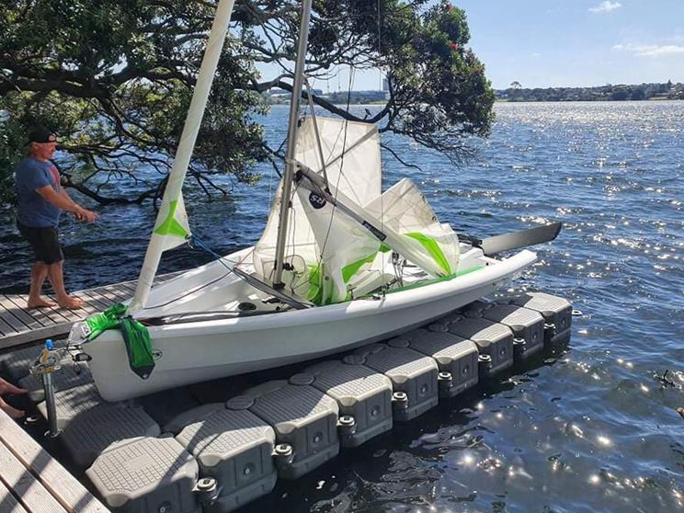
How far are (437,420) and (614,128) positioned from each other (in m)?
82.8

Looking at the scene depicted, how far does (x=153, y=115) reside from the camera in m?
16.5

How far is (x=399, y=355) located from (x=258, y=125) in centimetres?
1018

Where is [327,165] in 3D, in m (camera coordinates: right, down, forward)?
(-0.23, -1.46, 8.89)

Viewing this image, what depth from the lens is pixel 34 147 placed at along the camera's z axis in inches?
310

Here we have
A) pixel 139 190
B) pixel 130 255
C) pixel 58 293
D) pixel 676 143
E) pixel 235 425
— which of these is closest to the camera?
pixel 235 425

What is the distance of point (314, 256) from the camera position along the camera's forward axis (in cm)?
914

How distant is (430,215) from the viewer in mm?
9568

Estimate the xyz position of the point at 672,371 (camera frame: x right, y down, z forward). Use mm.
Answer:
(5676, 1981, 9518)

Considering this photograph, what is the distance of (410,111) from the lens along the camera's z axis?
1819cm

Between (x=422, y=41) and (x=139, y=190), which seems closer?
(x=422, y=41)

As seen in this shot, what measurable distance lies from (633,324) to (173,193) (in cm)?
974

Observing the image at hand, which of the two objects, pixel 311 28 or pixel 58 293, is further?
pixel 311 28

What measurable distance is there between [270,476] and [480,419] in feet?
11.1

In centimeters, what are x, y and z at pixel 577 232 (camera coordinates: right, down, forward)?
(798, -83, 1875)

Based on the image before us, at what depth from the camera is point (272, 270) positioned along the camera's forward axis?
8584mm

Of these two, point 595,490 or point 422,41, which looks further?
point 422,41

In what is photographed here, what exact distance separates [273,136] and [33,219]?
180 ft

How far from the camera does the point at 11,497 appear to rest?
4.66 m

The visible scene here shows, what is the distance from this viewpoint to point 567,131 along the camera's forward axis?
74.1 meters

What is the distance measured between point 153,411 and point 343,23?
12.7 metres

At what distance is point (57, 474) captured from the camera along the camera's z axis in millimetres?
4976

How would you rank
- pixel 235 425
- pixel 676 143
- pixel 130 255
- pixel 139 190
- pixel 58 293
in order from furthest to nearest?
pixel 676 143 → pixel 139 190 → pixel 130 255 → pixel 58 293 → pixel 235 425
